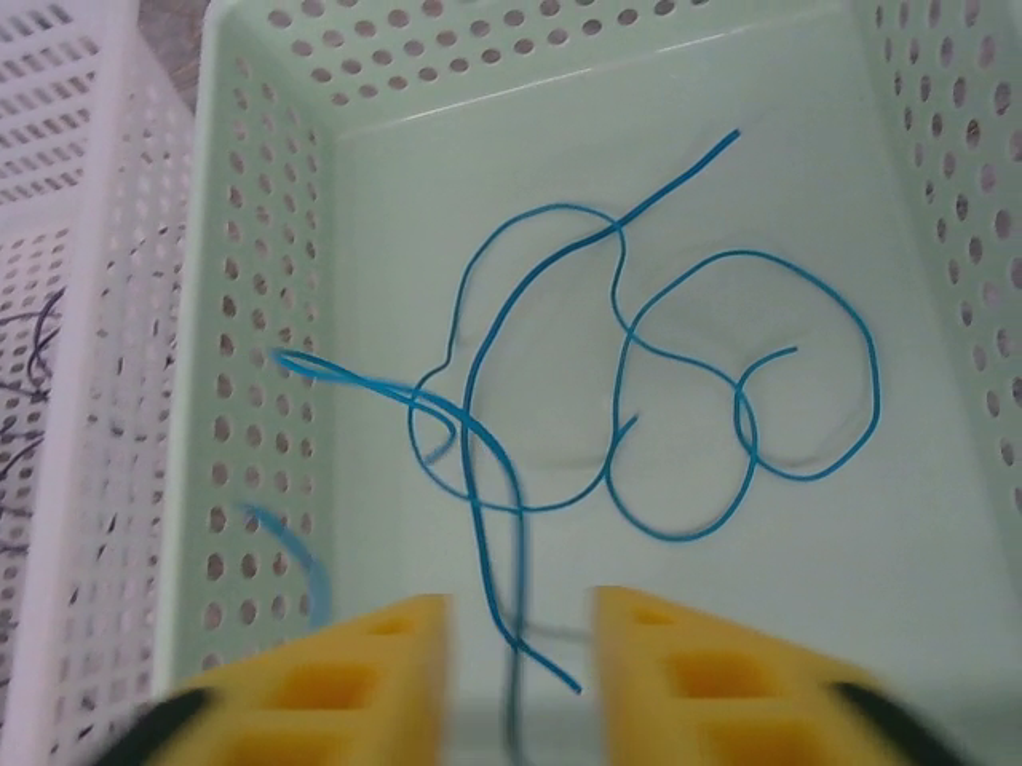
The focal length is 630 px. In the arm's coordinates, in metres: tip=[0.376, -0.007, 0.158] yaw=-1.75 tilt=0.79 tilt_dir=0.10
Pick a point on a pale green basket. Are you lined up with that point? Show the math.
Pale green basket: pixel (256, 192)
Spot straight below the gripper: (624, 596)
Offset right in the image: about -0.125 m
Offset up in the image: about 0.152 m
Image right, in the arm's axes = (cos(yaw), sin(yaw)) = (cos(-1.75), sin(-1.75)) = (-0.178, -0.984)
Image up, in the arm's axes = (-sin(yaw), cos(yaw)) = (0.984, -0.178)
Move = offset right * image right + offset up * image up = -0.125 * (-0.178, -0.984) + 0.152 * (0.984, -0.178) = (0.172, 0.096) m
Target = tip + move = (0.376, -0.007) + (0.172, 0.096) = (0.548, 0.089) m
Length of the move = sqrt(0.172^2 + 0.096^2) = 0.197 m
Lined up (within 0.02 m)? 0.197 >= 0.02, so no
